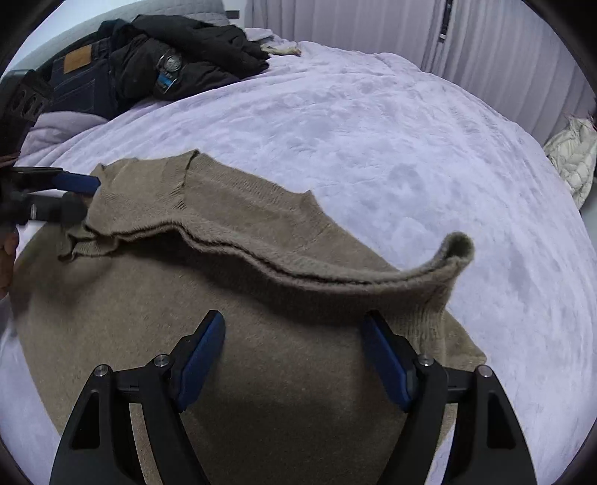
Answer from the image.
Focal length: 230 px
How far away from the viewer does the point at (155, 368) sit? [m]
The point at (155, 368) sits about 0.066 m away.

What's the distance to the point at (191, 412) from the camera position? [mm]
About 95 mm.

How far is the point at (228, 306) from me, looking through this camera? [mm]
Somewhere near 128 mm.

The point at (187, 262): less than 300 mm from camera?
Yes

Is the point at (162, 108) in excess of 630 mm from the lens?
No

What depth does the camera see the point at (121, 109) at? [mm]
Estimated at 362 mm.

